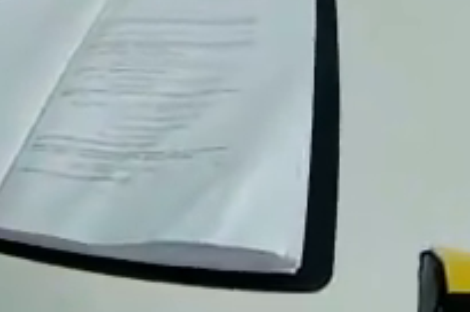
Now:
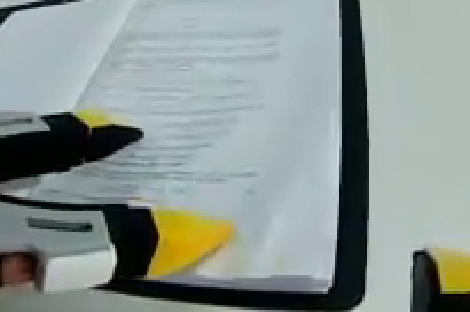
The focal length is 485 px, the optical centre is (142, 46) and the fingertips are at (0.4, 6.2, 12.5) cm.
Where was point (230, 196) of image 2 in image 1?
[200, 176]
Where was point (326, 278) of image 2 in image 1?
[294, 258]
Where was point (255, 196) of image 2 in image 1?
[225, 176]
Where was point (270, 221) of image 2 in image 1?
[240, 202]
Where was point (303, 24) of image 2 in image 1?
[279, 10]
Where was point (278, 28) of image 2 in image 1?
[254, 15]
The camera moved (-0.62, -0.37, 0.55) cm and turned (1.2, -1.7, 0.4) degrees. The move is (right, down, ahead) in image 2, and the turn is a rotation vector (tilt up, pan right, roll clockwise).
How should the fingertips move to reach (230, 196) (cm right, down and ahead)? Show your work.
In image 1: (200, 176)
Lens distortion: too large to triangulate
Depth by eye: about 24.2 cm
Right of the camera: about 4.6 cm
Down from the camera: about 7.8 cm
From the fingertips = (right, down, depth) - fingertips = (4.6, 7.8, 24.2) - (0.4, 6.2, 12.5) = (4.2, 1.6, 11.7) cm
Would the fingertips close on that exact spot? no
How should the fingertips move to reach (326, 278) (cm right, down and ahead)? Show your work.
In image 1: (294, 258)
Lens distortion: too large to triangulate
Depth by eye: about 18.7 cm
Right of the camera: about 8.2 cm
Down from the camera: about 10.3 cm
From the fingertips = (right, down, depth) - fingertips = (8.2, 10.3, 18.7) - (0.4, 6.2, 12.5) = (7.8, 4.1, 6.2) cm
Would the fingertips close on that exact spot? no
